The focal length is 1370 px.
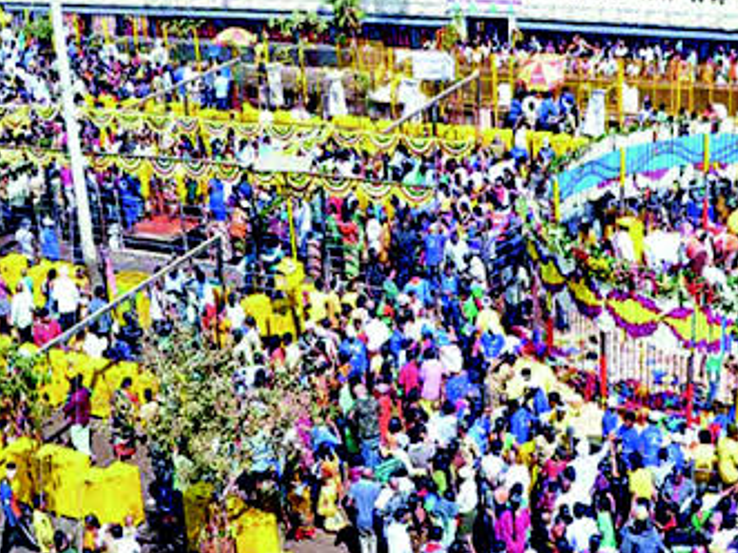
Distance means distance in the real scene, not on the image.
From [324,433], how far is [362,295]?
478cm

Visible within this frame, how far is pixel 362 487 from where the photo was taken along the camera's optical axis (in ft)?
50.2

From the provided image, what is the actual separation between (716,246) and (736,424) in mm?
5973

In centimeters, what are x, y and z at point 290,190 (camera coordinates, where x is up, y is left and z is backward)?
(151, 137, -2410)

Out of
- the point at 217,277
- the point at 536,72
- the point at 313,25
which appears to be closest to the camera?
the point at 217,277

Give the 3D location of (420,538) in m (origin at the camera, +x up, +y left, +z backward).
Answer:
(-2.98, -0.58, -15.69)

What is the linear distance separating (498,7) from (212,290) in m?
19.5

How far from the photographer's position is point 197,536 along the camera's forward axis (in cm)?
1588

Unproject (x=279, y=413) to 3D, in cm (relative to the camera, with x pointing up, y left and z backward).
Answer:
(-148, 97, -1491)

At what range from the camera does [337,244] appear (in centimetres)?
2432

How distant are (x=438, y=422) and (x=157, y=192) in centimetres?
1352

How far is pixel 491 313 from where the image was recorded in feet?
65.0

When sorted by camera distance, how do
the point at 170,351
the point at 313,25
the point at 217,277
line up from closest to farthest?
the point at 170,351
the point at 217,277
the point at 313,25

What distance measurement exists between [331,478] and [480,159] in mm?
11539

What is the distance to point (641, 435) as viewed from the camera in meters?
16.1

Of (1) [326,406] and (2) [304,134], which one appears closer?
(1) [326,406]

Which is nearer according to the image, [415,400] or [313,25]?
[415,400]

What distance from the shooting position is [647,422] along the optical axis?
17688 millimetres

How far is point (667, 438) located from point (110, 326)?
8.94 m

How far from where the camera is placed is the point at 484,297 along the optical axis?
2180cm

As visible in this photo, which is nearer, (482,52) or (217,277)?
(217,277)

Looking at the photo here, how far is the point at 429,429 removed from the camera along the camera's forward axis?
54.9ft

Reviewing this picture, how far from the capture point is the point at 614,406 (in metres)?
18.6
